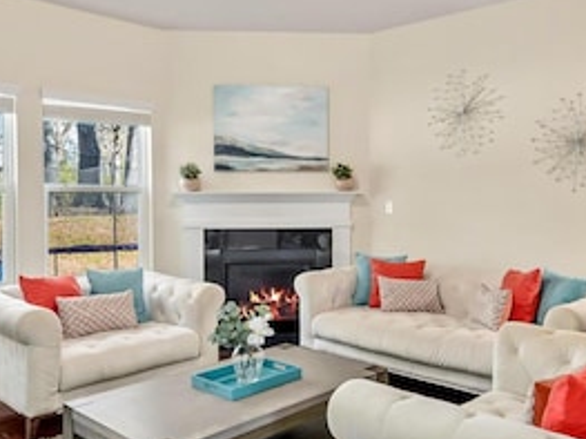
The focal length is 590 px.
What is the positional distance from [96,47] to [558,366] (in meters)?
4.30

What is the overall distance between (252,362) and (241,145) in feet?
9.21

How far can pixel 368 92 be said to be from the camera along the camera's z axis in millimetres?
5344

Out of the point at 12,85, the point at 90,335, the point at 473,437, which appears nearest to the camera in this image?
the point at 473,437

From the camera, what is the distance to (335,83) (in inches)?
210

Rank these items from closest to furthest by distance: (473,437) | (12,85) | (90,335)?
(473,437)
(90,335)
(12,85)

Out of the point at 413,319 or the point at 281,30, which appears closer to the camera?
the point at 413,319

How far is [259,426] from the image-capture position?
8.20 feet

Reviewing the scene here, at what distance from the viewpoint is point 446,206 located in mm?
4824

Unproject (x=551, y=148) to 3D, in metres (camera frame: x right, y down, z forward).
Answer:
(1.92, -0.53, 4.15)

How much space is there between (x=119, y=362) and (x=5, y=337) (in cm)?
60

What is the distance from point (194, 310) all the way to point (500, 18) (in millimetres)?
3150

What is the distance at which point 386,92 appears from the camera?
5.22m

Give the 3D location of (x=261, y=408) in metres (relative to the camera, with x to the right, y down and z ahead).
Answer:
(-0.12, 0.80, 2.57)

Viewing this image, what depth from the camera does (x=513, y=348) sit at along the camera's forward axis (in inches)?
93.4

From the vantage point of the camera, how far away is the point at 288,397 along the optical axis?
2.70 m

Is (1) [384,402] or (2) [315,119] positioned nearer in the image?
(1) [384,402]

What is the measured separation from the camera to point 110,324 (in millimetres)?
3889

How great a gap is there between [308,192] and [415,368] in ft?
6.62

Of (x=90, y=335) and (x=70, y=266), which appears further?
(x=70, y=266)

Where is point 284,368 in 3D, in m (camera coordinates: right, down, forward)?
(-0.03, 0.74, 3.01)

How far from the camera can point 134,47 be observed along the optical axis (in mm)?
5208

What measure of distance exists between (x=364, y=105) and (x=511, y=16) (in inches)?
59.9
